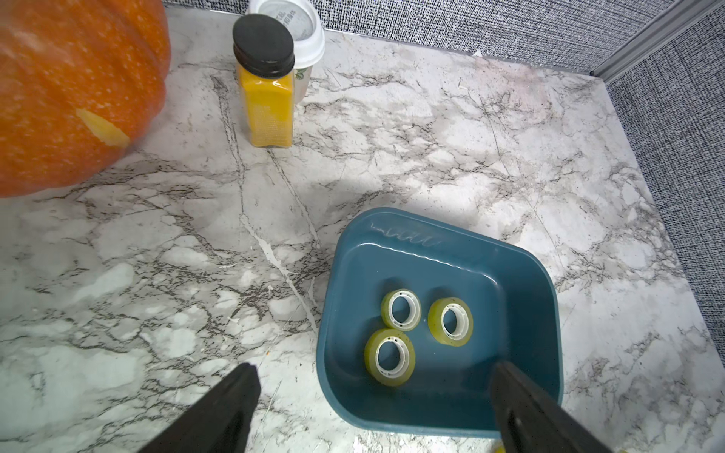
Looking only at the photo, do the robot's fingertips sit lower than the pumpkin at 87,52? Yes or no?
Yes.
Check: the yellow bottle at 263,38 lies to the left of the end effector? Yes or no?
yes
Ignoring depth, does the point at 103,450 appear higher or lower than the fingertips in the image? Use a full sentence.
The point at 103,450 is lower in the image.
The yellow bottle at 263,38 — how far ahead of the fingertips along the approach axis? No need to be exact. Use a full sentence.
The axial distance from the jaws to the yellow bottle at 263,38 is 16 cm.
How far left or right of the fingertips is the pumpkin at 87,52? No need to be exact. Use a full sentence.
The off-center distance of the pumpkin at 87,52 from the gripper centerline is 16 cm to the left.
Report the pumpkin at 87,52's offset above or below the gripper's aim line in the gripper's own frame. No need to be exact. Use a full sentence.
The up/down offset of the pumpkin at 87,52 from the tool axis, in the gripper frame, is 11 cm up.
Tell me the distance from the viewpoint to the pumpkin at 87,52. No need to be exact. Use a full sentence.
The pumpkin at 87,52 is at a depth of 14 cm.
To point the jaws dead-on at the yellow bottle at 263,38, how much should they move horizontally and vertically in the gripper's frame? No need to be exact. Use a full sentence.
Aligning the claw with the yellow bottle at 263,38 in the end effector's frame takes 8 cm to the left and 12 cm up.
